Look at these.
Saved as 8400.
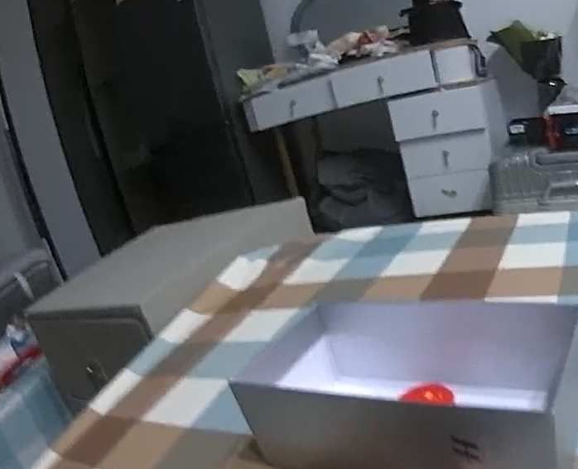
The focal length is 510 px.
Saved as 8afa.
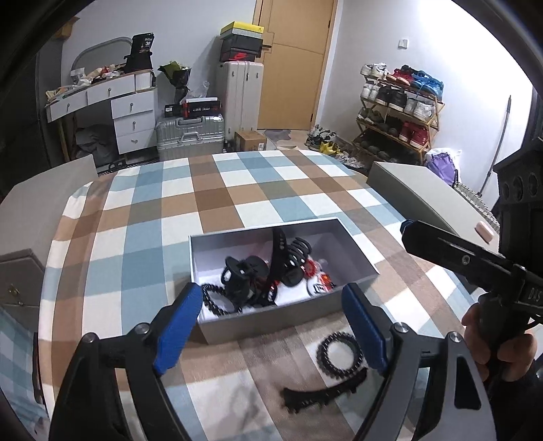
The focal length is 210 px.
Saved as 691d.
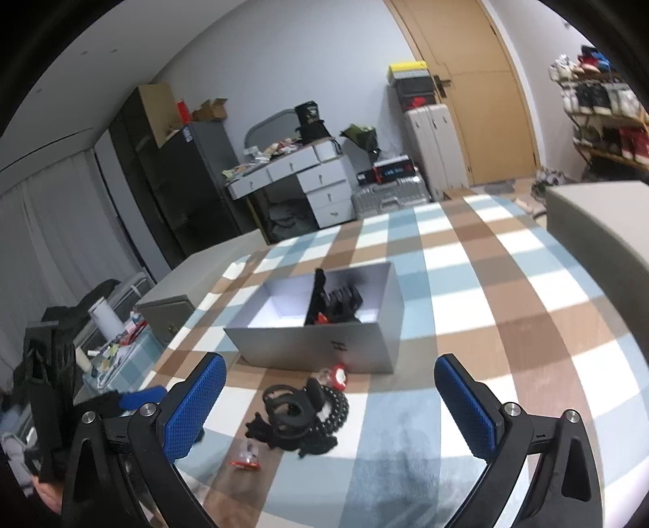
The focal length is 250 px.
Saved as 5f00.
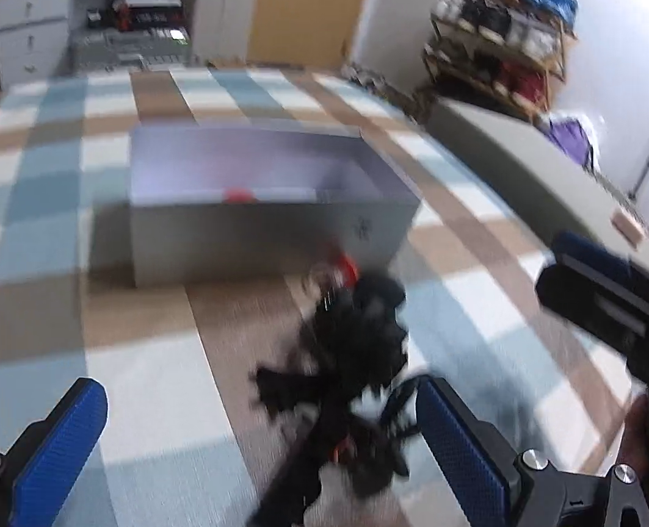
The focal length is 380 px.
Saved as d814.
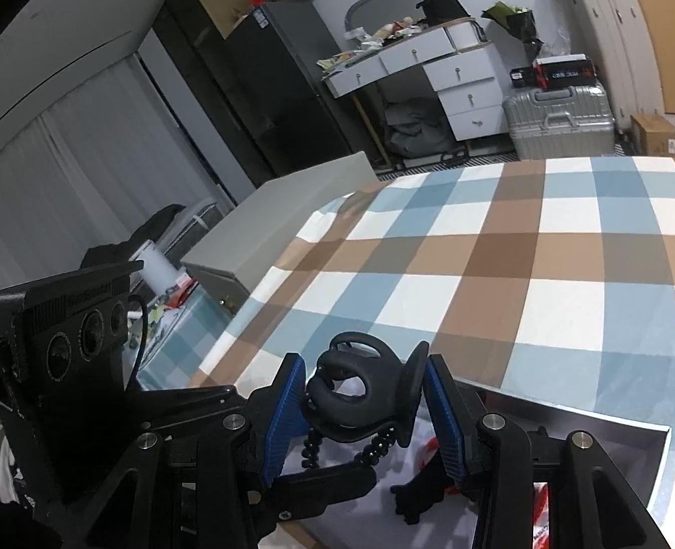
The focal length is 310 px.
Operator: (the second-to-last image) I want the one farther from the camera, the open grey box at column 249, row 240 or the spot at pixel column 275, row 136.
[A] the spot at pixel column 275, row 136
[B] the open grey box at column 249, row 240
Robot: A
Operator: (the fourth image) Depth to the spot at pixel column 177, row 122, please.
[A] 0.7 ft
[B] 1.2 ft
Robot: B
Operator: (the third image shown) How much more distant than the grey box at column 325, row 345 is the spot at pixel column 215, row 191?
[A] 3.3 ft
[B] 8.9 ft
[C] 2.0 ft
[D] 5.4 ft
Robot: D
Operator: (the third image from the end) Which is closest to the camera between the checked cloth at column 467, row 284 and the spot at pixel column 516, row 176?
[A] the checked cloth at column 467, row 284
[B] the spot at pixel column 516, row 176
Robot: A
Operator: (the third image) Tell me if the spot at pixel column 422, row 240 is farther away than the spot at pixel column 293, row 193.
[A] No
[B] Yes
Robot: A
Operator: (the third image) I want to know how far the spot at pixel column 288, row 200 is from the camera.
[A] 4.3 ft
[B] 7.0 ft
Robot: B
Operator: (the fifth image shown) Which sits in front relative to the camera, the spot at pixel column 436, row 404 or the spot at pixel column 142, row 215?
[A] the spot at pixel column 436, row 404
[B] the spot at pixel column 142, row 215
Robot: A
